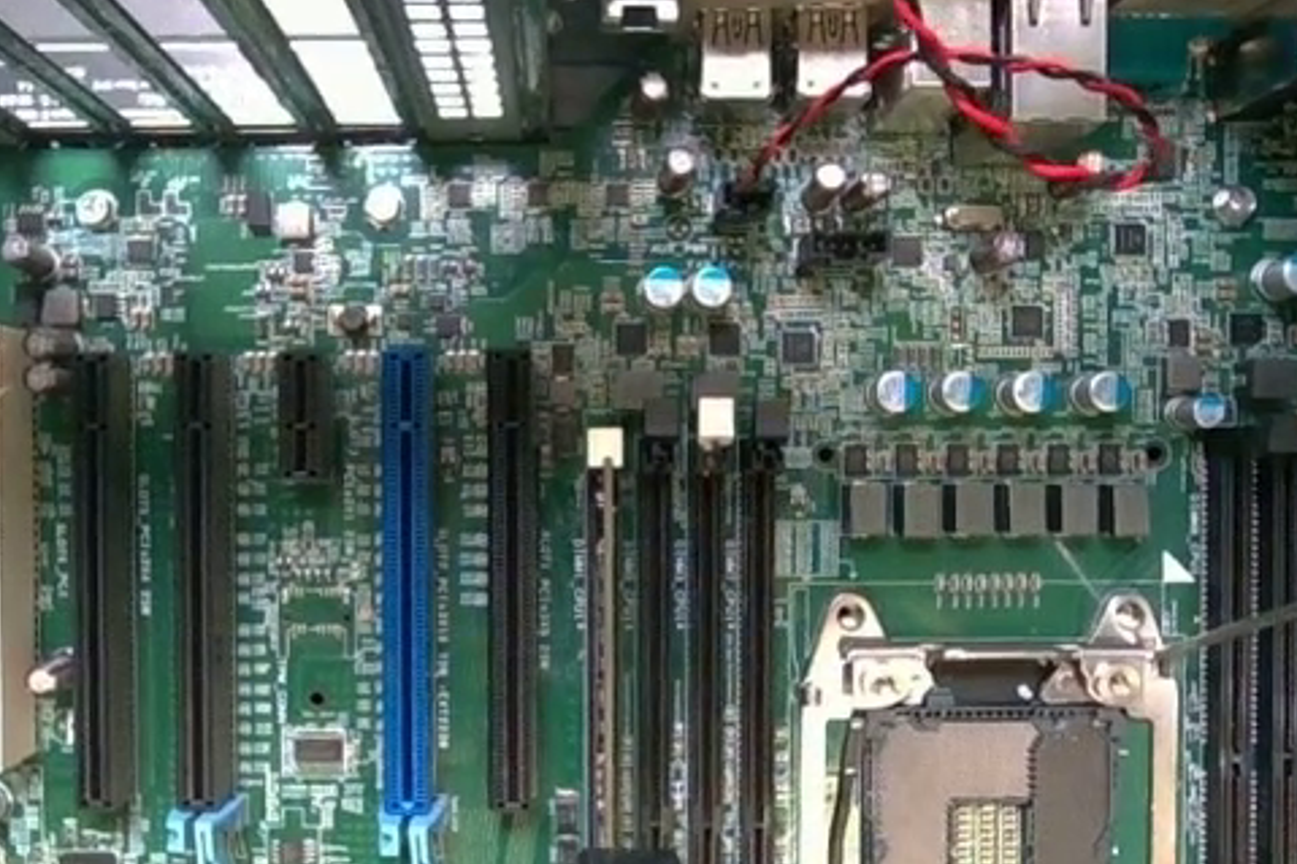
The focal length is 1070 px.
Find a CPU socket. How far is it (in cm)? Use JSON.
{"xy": [986, 843], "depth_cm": 21.5}
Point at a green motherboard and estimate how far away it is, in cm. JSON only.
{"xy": [331, 708], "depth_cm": 21.7}
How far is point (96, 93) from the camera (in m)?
0.194
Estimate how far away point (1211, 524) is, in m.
0.214
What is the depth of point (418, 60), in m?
0.175
